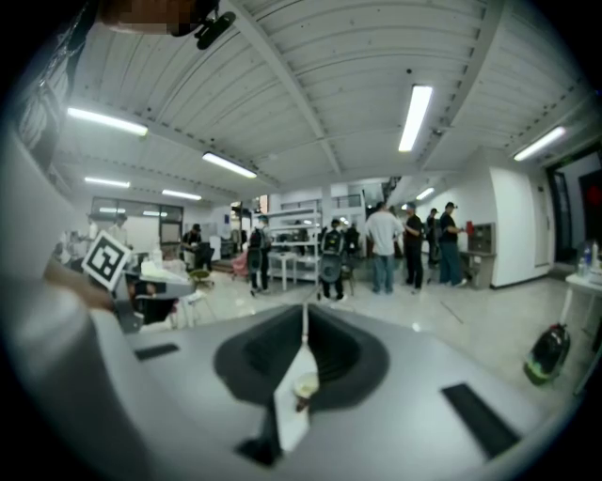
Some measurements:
Q1. Point (382, 270) is further than point (233, 124) by how much?
A) 0.7 m
B) 0.2 m
C) 0.1 m
D) 0.4 m
A1. A)

Q2. Need depth of point (213, 210) from the camera.
A) 11.8 m
B) 6.0 m
A2. B)

Q3. Does point (428, 158) sit beyond the 0.87 m mark from the camera?
A) Yes
B) No
A3. A)

